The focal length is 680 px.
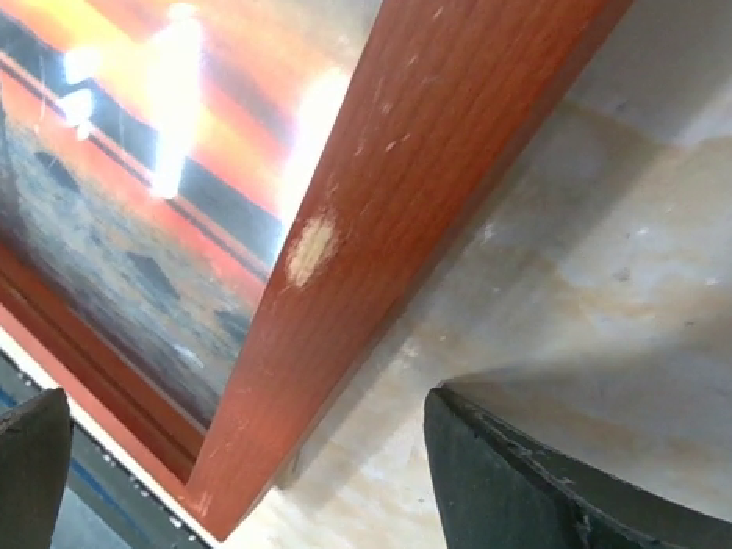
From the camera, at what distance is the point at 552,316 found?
0.121 meters

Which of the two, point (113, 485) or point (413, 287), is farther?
point (113, 485)

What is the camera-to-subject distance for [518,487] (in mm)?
99

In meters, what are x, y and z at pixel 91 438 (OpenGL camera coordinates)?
(-0.154, -0.092, -0.359)

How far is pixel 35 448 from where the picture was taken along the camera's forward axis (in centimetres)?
11.4

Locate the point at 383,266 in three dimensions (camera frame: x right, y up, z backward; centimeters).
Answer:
(0.3, 0.1, -11.8)

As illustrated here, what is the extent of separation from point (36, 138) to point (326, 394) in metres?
0.116

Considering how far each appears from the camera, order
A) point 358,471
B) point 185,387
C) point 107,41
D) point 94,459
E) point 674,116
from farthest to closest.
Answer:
1. point 94,459
2. point 185,387
3. point 358,471
4. point 107,41
5. point 674,116

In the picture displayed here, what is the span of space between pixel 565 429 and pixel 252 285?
7.8cm

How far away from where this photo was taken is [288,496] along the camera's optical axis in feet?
0.771

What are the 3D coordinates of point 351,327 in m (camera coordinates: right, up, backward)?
(-0.003, -0.010, -0.131)

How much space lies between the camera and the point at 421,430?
16.3 cm

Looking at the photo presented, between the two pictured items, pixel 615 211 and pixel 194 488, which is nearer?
pixel 615 211

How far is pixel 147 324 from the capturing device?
215mm

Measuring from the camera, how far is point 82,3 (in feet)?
0.463

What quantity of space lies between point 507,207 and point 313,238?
1.28 inches

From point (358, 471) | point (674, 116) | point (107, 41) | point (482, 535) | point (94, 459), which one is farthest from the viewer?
point (94, 459)

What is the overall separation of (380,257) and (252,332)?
43 millimetres

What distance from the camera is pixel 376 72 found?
3.73 inches

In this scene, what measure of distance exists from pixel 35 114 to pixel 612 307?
15.5cm

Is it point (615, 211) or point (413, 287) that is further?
point (413, 287)

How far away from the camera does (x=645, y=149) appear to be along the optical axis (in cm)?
9.5

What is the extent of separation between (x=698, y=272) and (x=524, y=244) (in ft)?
0.082
